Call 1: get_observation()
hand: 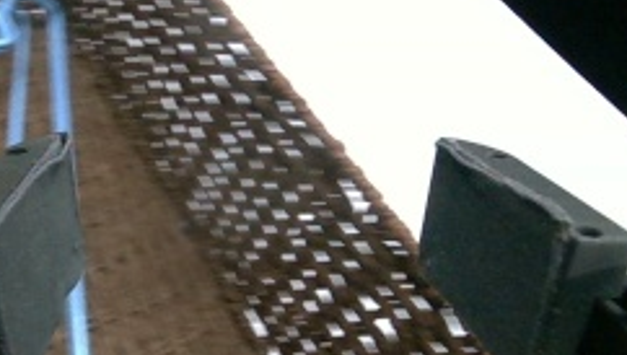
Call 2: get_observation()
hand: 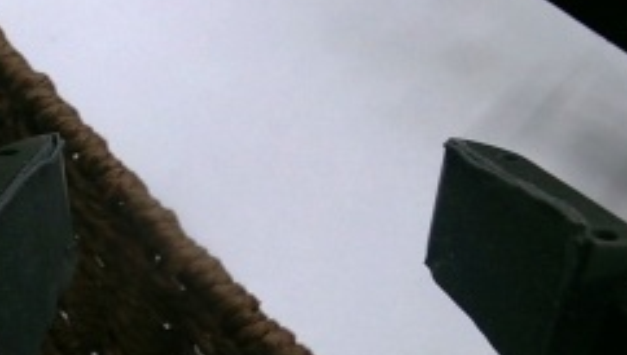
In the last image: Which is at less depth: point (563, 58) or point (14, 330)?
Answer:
point (14, 330)
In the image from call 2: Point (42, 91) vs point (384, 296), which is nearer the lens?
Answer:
point (42, 91)
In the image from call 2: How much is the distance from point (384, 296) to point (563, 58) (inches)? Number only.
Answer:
13.1
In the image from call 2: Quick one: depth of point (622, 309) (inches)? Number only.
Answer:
3.3
